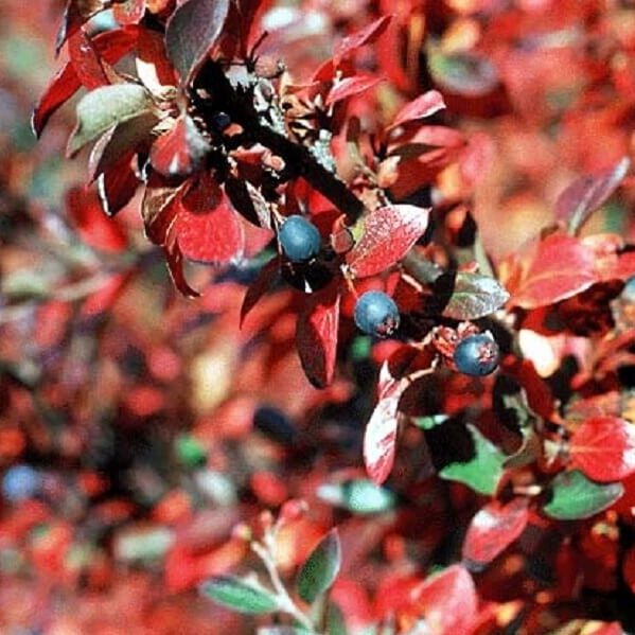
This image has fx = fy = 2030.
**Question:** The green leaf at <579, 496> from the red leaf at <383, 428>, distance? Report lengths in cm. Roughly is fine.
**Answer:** Around 5 cm, point to point.

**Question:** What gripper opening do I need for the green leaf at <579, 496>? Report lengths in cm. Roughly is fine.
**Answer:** Around 1 cm, I'd say.

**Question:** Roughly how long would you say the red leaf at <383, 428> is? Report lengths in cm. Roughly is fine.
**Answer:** Approximately 2 cm.

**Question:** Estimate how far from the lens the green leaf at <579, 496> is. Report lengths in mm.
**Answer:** Roughly 382 mm.

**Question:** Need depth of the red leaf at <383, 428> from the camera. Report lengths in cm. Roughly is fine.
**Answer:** The camera is 35 cm from the red leaf at <383, 428>.

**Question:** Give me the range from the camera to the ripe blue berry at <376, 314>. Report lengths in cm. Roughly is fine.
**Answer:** About 34 cm.

